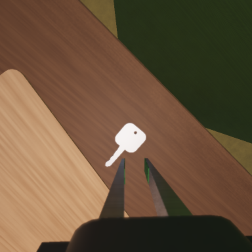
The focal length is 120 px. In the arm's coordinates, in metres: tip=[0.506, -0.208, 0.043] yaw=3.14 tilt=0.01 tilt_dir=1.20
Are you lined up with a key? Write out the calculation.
Key: at (127, 140)
Going straight down, the gripper lands at: (133, 158)
Error right in the image ≈ -0.007 m
Error up in the image ≈ 0.023 m
Image right, in the arm's axes = (cos(yaw), sin(yaw)) = (cos(3.14), sin(3.14)) = (-1.000, 0.002)
Image up, in the arm's axes = (-sin(yaw), cos(yaw)) = (-0.002, -1.000)
Move = error right × image right + error up × image up = -0.007 × (-1.000, 0.002) + 0.023 × (-0.002, -1.000) = (0.007, -0.023) m
Goal = tip + move = (0.506, -0.208) + (0.007, -0.023) = (0.513, -0.231) m
Length of the move = √(0.007² + (-0.023)²) = 0.024 m
Lined up (within 0.02 m)? 0.024 ≥ 0.02, so no
